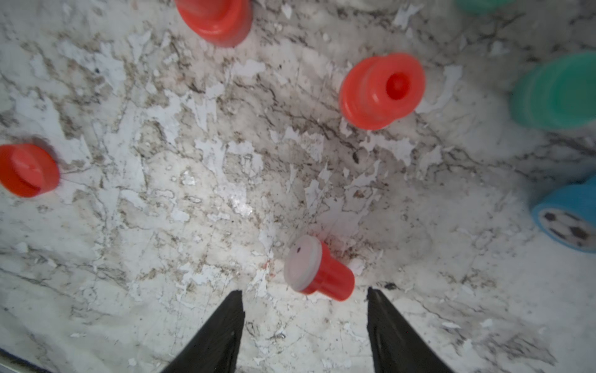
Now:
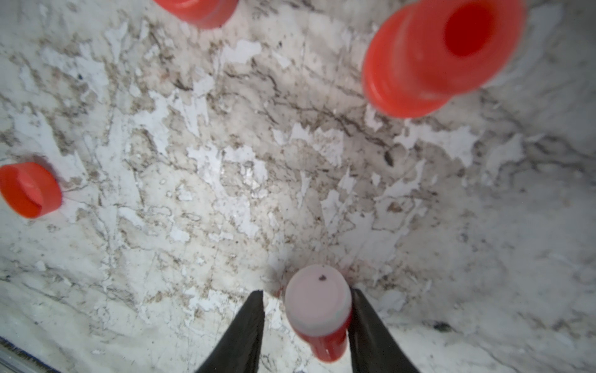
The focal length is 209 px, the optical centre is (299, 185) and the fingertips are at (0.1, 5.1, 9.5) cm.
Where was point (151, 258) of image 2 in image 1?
[149, 237]
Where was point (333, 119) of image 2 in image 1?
[317, 126]
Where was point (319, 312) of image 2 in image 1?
[300, 271]
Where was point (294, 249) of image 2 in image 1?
[281, 227]
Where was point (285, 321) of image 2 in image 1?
[270, 289]
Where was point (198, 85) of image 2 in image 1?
[210, 89]
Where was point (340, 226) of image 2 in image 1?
[319, 208]
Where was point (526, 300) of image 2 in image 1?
[444, 262]
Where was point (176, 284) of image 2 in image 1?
[171, 260]
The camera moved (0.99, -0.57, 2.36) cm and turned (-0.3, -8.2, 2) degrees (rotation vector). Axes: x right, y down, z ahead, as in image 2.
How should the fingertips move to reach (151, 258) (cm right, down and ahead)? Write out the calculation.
Match in image 1: (149, 237)
Lens distortion: small
Corrected for the turn = (149, 237) rotated by (0.3, 8.2, -2) degrees = (192, 236)
Disparity in x = 192 - 151 = 41 px
Pixels from centre = 192 - 299 = -107 px
Depth = (focal length × move right - pixels from centre × move ahead) / disparity = (209 × 0.99 - (-107) × 2.36) / 41 = (206.91 - (-252.52)) / 41 = 459.43 / 41 = 11.2 cm
Right of the camera ≈ -8.0 cm
Down from the camera ≈ 3.7 cm
From the fingertips = (right, down, depth) - fingertips = (-8.0, 3.7, 11.2) - (0.1, 5.1, 9.5) = (-8.1, -1.4, 1.7) cm
Between the fingers? no
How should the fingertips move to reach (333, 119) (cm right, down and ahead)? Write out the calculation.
Match in image 1: (317, 126)
Lens distortion: small
Corrected for the turn = (317, 126) rotated by (0.3, 8.2, -2) degrees = (346, 122)
Disparity in x = 346 - 333 = 13 px
Pixels from centre = 346 - 299 = 47 px
Depth = (focal length × move right - pixels from centre × move ahead) / disparity = (209 × 0.99 - 47 × 2.36) / 13 = (206.91 - 110.92) / 13 = 95.99 / 13 = 7.4 cm
Right of the camera = (x - centre x) × depth / focal length = (333 - 299) × 7.4 / 209 = 1.2 cm
Down from the camera = (y - centre y) × depth / focal length = (119 - 185) × 7.4 / 209 = -2.3 cm
From the fingertips = (right, down, depth) - fingertips = (1.2, -2.3, 7.4) - (0.1, 5.1, 9.5) = (1.1, -7.4, -2.1) cm
Between the fingers? no
